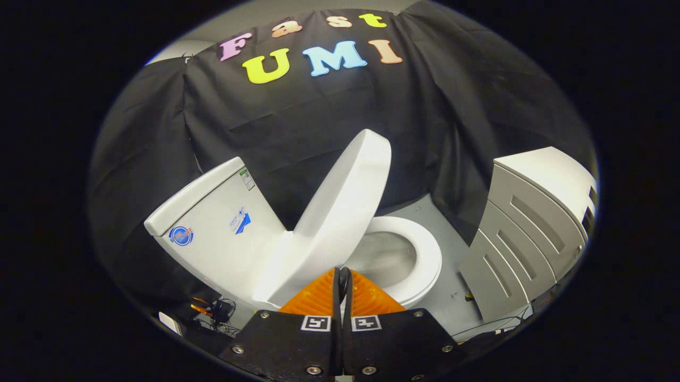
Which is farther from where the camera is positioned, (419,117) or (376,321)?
(419,117)

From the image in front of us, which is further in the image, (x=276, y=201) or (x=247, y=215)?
(x=276, y=201)

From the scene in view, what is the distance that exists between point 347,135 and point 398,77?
1.976ft

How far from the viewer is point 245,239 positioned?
1.279ft

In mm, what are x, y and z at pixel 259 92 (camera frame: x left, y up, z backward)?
(549, 781, -812)

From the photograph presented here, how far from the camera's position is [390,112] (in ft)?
3.133

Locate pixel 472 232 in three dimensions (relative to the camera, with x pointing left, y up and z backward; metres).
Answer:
(-0.763, -0.237, -0.822)

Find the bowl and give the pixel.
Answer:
(385,257)

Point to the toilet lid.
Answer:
[340, 207]

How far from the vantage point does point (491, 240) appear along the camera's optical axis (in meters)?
0.373

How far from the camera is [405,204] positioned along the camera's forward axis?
1.206 meters

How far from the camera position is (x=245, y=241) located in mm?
388

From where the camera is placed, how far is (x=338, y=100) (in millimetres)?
899

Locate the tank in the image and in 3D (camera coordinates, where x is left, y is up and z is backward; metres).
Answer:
(212,228), at (0.292, -0.077, -0.298)

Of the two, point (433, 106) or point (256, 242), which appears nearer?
point (256, 242)

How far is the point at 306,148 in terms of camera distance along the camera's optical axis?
1004 mm

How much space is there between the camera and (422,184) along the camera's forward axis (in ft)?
3.986

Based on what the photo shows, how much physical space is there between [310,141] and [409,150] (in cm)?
65.1

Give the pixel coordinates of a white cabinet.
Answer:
(526,228)

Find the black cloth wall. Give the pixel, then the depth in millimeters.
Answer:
[265,132], 929 millimeters

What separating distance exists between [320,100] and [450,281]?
130.7 cm

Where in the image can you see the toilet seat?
(422,260)

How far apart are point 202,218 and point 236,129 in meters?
0.902
